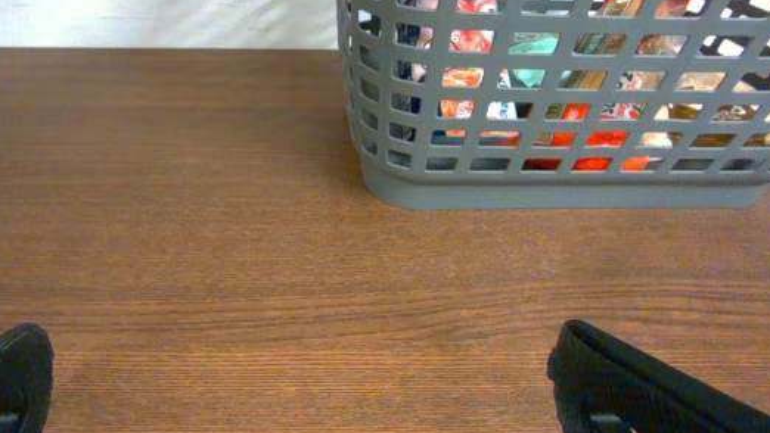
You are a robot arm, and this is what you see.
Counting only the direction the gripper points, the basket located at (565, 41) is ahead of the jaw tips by 20.0 cm.
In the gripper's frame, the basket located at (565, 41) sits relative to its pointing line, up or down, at 2.6 cm up.
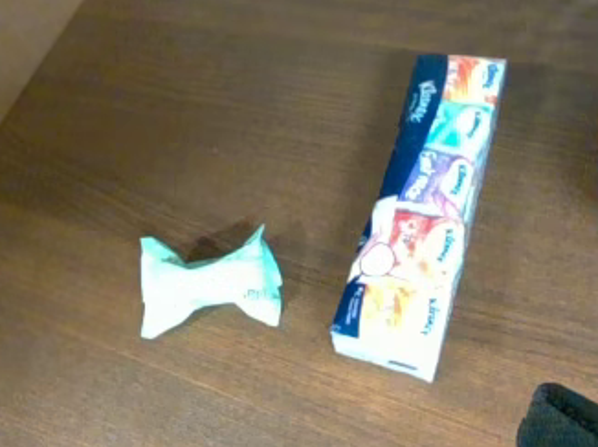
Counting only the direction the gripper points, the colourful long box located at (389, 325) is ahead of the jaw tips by 26.0 cm.
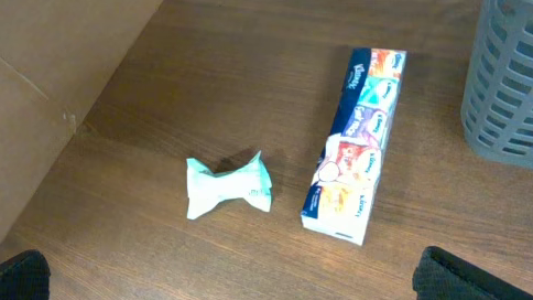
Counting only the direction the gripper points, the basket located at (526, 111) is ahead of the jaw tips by 23.2 cm.
